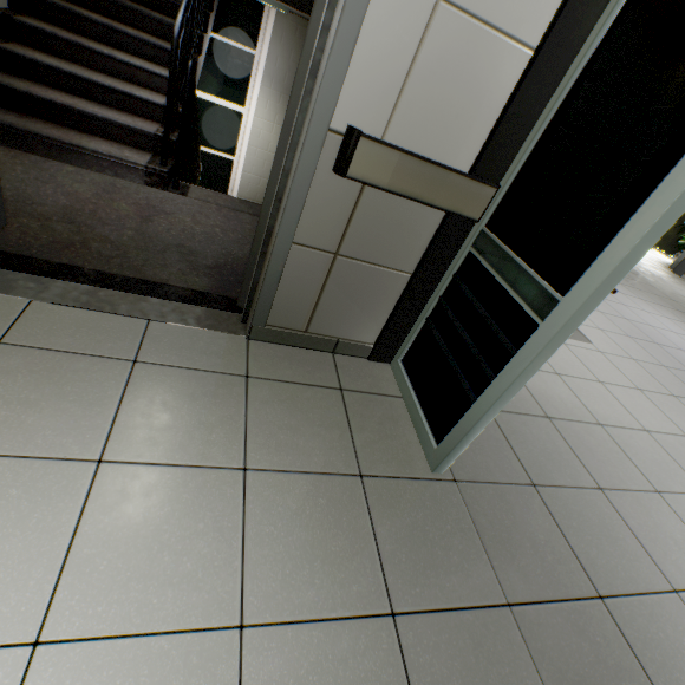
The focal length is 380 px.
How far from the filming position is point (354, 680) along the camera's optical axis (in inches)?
44.1

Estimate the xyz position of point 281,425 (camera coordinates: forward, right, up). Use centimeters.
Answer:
(170, -28, -37)

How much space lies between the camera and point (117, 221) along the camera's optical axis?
2.45 m

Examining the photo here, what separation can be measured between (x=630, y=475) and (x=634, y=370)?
186 cm

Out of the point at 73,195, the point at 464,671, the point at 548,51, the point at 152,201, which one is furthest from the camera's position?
the point at 152,201

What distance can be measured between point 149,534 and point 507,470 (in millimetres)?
1695

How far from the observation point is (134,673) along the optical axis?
96 cm

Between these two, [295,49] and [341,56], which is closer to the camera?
[341,56]

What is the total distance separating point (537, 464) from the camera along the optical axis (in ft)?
7.10

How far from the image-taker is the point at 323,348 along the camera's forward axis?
2.20 m

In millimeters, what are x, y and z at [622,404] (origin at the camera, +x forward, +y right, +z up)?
(3140, 2251, -493)

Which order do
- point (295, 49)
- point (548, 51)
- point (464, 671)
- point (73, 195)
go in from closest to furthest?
point (464, 671) → point (548, 51) → point (73, 195) → point (295, 49)

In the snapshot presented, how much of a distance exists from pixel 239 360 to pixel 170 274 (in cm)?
79

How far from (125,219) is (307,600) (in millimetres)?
2510

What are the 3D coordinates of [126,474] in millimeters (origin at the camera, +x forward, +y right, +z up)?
(1297, -748, -453)

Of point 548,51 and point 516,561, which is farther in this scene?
point 516,561

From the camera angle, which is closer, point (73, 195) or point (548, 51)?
point (548, 51)

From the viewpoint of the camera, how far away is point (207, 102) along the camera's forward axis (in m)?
6.52

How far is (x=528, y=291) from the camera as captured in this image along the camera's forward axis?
1.49 meters

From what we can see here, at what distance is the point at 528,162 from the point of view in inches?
63.2

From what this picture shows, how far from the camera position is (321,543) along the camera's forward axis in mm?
1376

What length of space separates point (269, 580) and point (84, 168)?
3202 millimetres

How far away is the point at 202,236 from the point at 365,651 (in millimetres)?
2543
